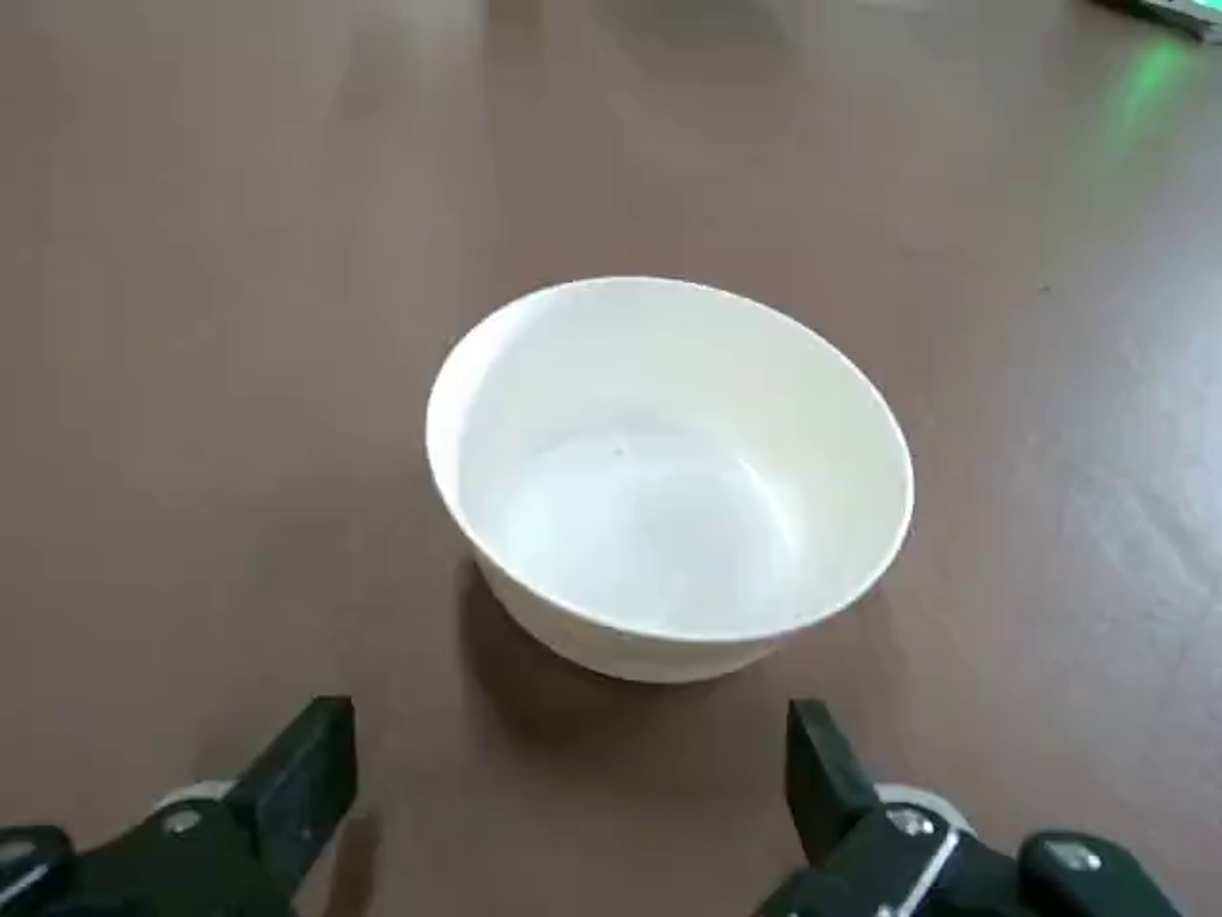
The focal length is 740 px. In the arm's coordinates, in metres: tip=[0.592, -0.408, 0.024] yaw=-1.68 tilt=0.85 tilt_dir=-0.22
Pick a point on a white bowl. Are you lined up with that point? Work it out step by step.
White bowl: pixel (669, 480)
Where the gripper would land if lowered vertically: (568, 750)
Error right in the picture ≈ 0.027 m
Error up in the picture ≈ 0.081 m
Picture right, in the arm's axes = (cos(yaw), sin(yaw)) = (cos(-1.68), sin(-1.68)) = (-0.109, -0.994)
Picture up, in the arm's axes = (-sin(yaw), cos(yaw)) = (0.994, -0.109)
Move = error right × picture right + error up × picture up = 0.027 × (-0.109, -0.994) + 0.081 × (0.994, -0.109) = (0.078, -0.036) m
Goal = tip + move = (0.592, -0.408) + (0.078, -0.036) = (0.670, -0.444) m
Length of the move = √(0.078² + (-0.036)²) = 0.086 m
Lined up (within 0.02 m)? 0.086 ≥ 0.02, so no
